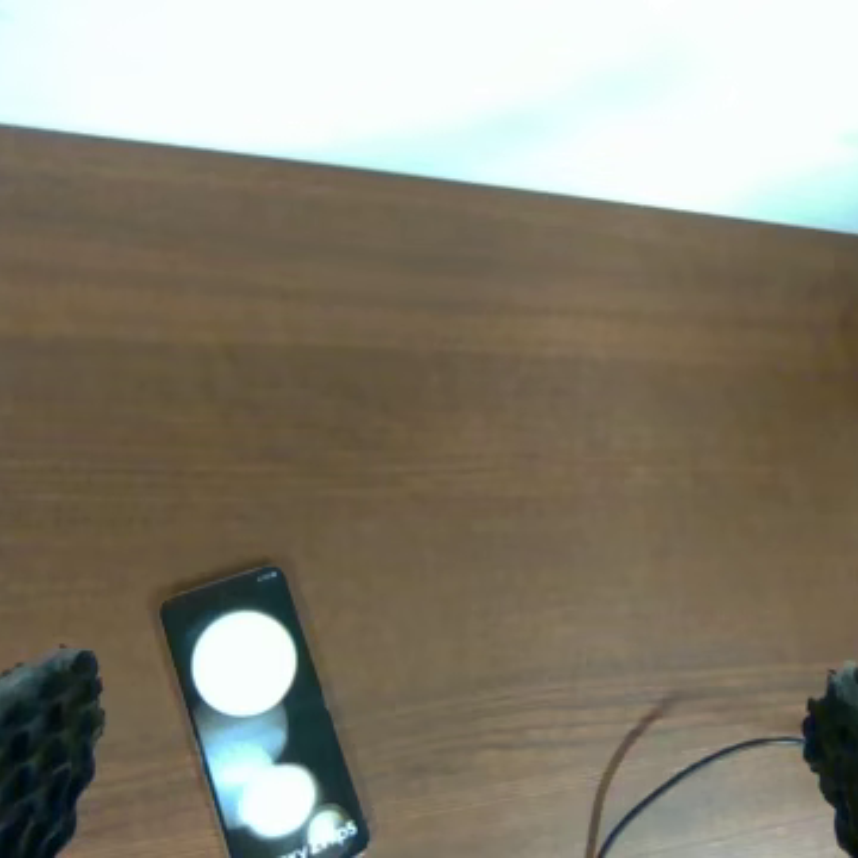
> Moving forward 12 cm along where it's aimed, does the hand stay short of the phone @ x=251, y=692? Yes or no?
yes
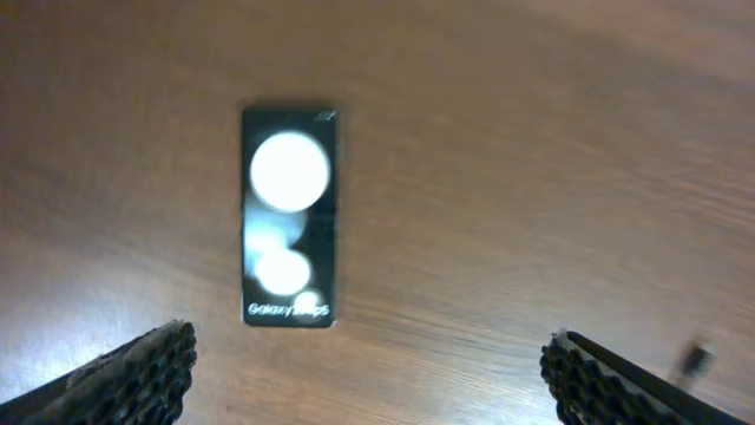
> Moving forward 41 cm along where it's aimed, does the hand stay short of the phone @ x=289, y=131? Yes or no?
no
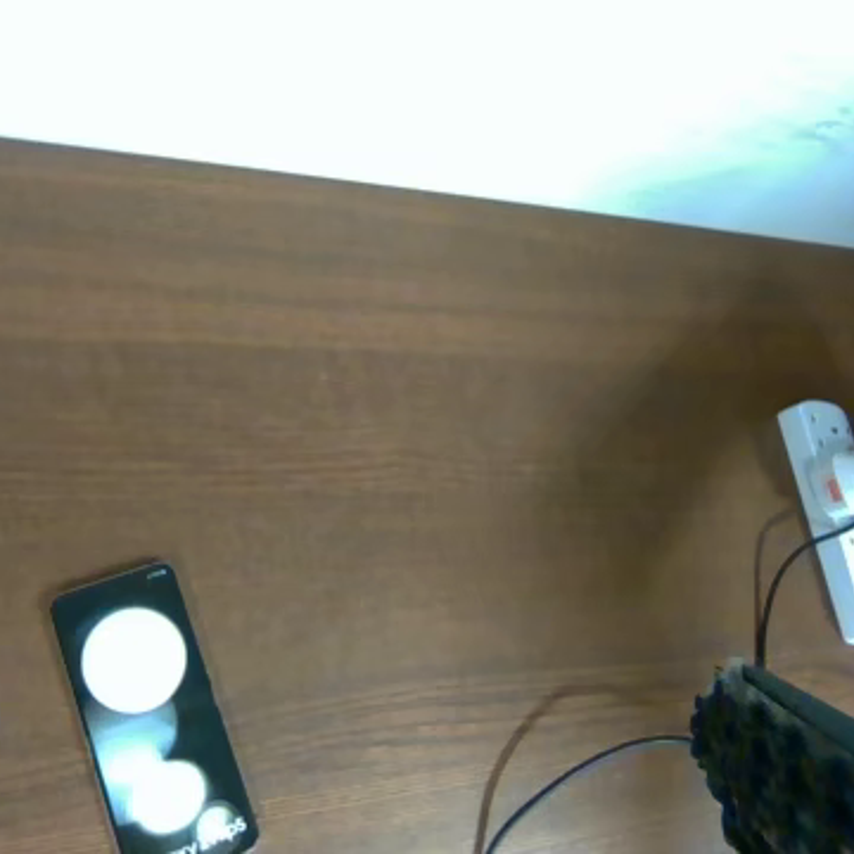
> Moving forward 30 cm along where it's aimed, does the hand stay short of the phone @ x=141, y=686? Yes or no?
no
